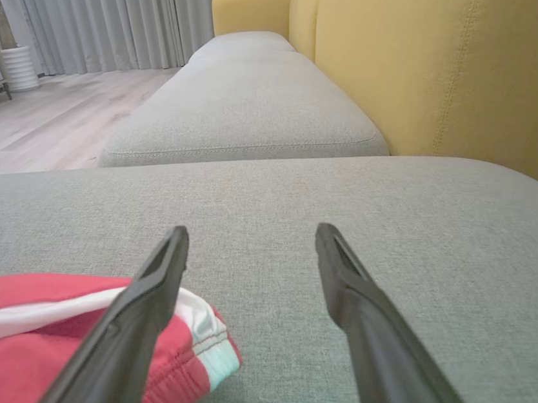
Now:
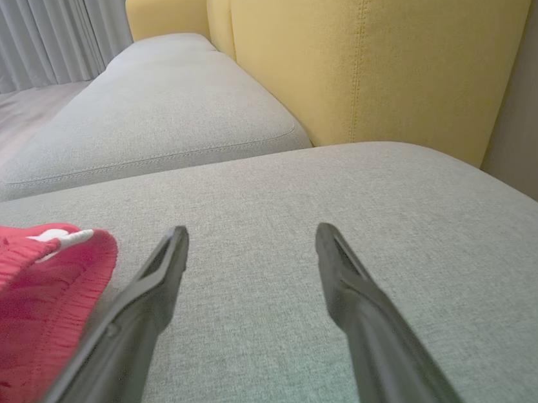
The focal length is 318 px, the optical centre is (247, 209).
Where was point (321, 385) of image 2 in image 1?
hidden
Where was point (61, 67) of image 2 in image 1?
[144, 54]
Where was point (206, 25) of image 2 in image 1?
[286, 25]
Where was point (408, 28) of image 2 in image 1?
[513, 49]
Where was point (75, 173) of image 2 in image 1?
[169, 151]
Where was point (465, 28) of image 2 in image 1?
out of view
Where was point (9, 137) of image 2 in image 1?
[93, 112]
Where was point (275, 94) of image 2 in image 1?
[355, 100]
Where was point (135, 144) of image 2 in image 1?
[224, 133]
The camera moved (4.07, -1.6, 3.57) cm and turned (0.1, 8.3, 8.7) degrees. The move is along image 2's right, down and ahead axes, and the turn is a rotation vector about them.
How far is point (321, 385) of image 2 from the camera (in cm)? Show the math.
Same point in image 1: hidden, so can't triangulate
Depth ≈ 15.0 cm
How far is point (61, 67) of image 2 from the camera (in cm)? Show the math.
Same point in image 1: (144, 54)
Lens distortion: small
With the camera's turn undone = (144, 54) rotated by (-0.1, -8.3, -8.7) degrees = (66, 67)
Disparity in x = 66 − 61 = 5 px, too small to triangulate
Depth ≈ 314.4 cm
